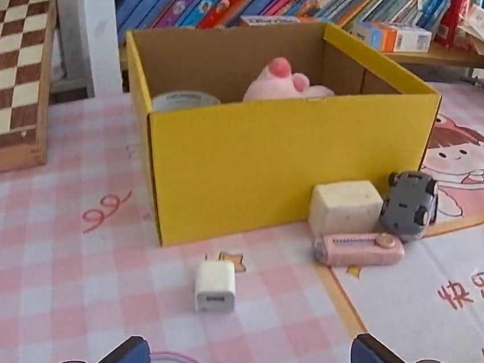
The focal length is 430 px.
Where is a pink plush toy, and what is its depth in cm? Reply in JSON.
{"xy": [277, 82], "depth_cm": 41.0}
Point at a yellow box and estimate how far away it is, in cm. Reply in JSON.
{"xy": [233, 166], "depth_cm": 30.2}
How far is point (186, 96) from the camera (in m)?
0.448
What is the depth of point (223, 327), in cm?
28.4
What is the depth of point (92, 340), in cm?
26.8
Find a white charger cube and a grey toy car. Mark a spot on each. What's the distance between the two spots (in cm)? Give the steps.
White charger cube: at (344, 205), depth ≈ 32.8 cm
Grey toy car: at (410, 205), depth ≈ 33.4 cm
Difference across the image ≈ 5.9 cm
Depth difference = 33.4 - 32.8 = 0.6 cm
Total distance = sqrt(difference across the image^2 + depth difference^2) = sqrt(5.9^2 + 0.6^2) = 5.9 cm
